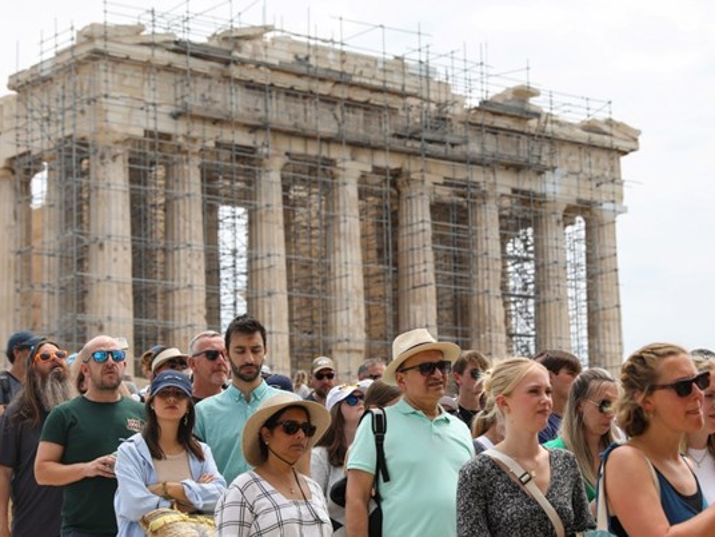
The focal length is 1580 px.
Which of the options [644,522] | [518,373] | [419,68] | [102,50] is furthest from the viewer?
[419,68]

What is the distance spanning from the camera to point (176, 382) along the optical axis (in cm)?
875

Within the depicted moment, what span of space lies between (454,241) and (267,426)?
37.6 m

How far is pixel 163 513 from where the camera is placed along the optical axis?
26.9 feet

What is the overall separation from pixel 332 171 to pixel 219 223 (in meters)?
3.58

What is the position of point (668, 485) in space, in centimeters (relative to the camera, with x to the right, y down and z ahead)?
(127, 89, 644)

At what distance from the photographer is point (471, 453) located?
867 cm

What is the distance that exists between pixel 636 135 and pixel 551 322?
7.07 meters

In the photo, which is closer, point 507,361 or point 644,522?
point 644,522

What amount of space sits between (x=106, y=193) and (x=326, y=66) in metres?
8.04

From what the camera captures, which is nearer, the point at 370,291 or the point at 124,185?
the point at 124,185

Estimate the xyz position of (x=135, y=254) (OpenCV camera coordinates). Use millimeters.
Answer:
(-5524, -348, 39316)

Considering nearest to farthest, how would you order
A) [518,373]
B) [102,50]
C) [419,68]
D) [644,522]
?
[644,522] < [518,373] < [102,50] < [419,68]

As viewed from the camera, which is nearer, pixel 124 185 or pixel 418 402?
pixel 418 402

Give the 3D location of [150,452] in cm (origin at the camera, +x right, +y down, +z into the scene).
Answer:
(-114, 101, 866)

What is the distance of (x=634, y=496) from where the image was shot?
6257mm

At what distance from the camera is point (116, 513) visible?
8.64m

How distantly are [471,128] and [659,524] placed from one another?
38.3m

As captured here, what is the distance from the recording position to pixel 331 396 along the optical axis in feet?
37.0

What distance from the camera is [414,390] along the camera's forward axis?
28.5ft

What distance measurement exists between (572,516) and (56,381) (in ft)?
13.6

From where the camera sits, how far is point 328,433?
10.4 m

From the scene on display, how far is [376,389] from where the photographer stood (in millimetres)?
9781
